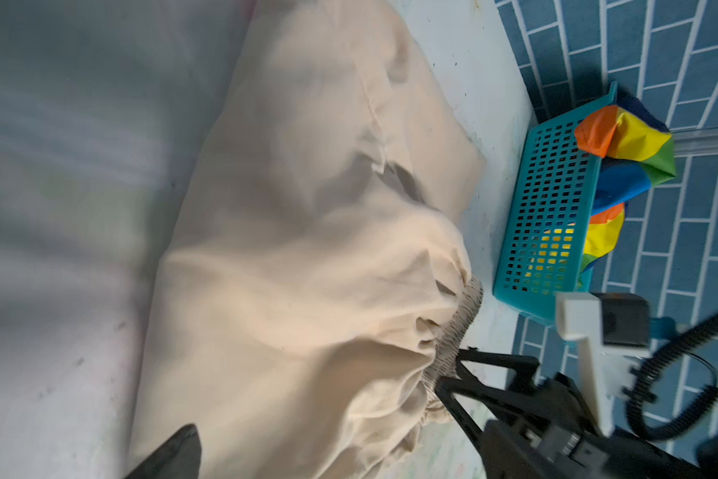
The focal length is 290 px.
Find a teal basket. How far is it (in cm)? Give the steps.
Pixel: (549, 218)
Edge pixels: (535, 320), (571, 110)
Size in pixels = sqrt((571 - 535)^2 + (320 - 110)^2) = 213 px
Physical size: about 30.9 cm
Distance = focal length * physical size / size in pixels = 290 * 30.9 / 213 = 42.1 cm
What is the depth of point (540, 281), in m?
0.423
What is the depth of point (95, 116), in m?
0.107
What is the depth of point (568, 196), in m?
0.418
